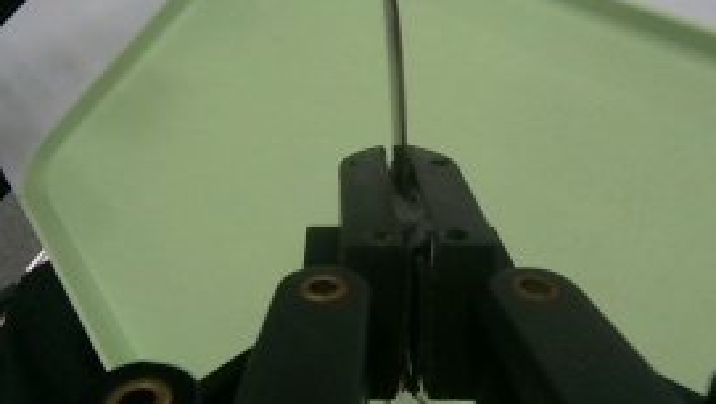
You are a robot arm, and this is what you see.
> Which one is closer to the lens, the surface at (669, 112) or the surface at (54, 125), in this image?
The surface at (669, 112)
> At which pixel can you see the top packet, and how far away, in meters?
No top packet visible
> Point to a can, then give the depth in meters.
Can not found
